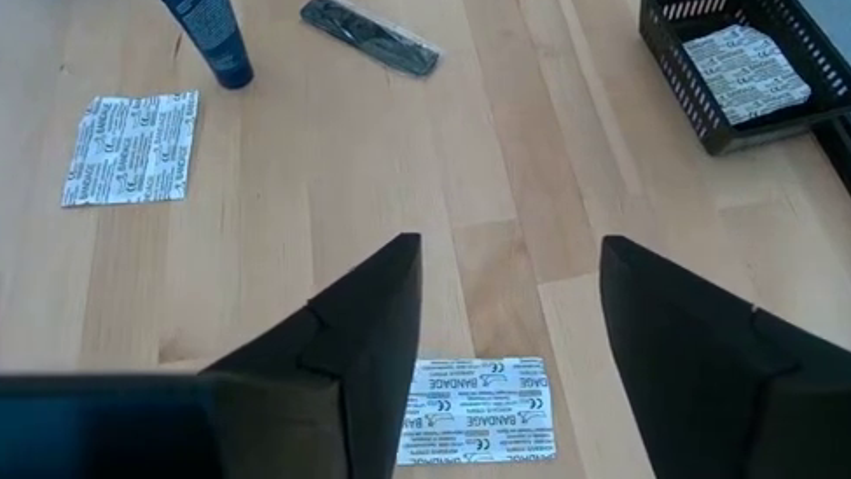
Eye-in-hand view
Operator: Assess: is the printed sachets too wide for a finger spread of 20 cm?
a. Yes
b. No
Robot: b. No
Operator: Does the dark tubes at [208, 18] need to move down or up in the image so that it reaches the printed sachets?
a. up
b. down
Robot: b. down
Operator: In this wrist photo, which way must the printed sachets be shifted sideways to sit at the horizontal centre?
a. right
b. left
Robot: a. right
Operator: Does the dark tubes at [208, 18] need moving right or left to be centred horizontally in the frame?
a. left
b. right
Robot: b. right
